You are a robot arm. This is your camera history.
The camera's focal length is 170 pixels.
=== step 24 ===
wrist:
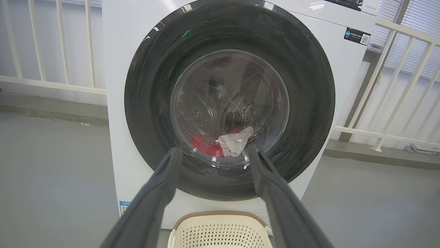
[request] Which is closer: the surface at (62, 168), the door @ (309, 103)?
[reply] The door @ (309, 103)
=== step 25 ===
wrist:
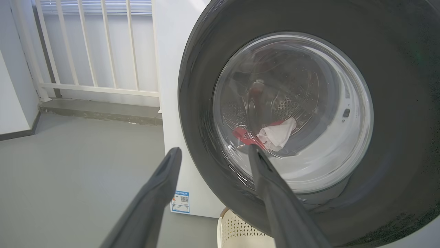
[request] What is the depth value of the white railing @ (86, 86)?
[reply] 46.3 inches
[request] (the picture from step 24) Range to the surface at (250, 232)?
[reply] 20.4 inches
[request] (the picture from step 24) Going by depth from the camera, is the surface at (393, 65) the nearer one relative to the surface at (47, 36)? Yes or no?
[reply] No
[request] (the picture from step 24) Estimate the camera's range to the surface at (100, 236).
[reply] 19.5 inches
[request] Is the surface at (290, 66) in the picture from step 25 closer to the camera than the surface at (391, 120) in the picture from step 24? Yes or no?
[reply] Yes
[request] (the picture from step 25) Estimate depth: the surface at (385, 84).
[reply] 12.5 inches
